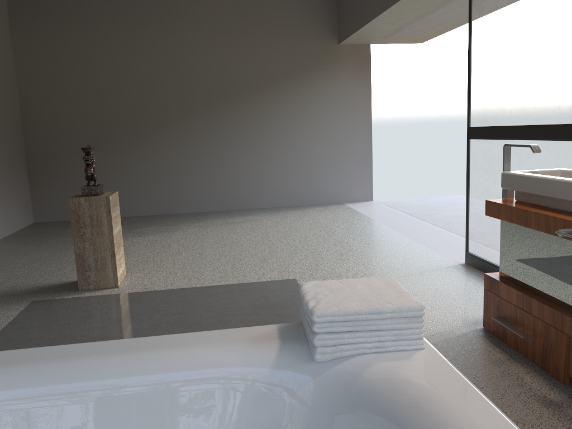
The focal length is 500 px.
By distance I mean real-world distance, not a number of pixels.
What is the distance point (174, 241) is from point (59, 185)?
8.58ft

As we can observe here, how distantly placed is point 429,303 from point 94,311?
216cm

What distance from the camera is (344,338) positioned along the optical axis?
133cm

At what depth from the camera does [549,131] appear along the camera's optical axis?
2.90 meters

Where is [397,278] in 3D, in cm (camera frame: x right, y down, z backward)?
(83, 51, -366)

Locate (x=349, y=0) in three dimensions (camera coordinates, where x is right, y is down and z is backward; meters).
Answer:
(0.83, -2.73, -6.47)

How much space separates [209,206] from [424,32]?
3788mm

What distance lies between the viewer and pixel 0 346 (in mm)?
2746

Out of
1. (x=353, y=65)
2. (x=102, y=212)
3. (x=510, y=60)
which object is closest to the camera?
(x=102, y=212)

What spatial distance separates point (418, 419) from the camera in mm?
1082

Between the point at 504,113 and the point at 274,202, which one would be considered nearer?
the point at 504,113

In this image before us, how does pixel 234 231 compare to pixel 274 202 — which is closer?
pixel 234 231

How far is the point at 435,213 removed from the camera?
6274 millimetres

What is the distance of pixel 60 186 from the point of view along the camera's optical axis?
6913 millimetres

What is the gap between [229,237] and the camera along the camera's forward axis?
5366 mm

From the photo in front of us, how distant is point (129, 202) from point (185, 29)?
99.9 inches

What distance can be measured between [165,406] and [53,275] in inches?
128

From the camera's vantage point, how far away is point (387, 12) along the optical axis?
207 inches

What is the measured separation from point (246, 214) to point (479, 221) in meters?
4.79

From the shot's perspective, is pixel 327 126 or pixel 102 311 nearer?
pixel 102 311

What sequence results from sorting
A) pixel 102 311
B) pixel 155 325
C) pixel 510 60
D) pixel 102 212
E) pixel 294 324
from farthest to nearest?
pixel 510 60 → pixel 102 212 → pixel 102 311 → pixel 155 325 → pixel 294 324

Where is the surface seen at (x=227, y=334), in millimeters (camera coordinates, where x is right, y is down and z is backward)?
(-180, 382, -1509)

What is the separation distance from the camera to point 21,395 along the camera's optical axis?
4.29 feet
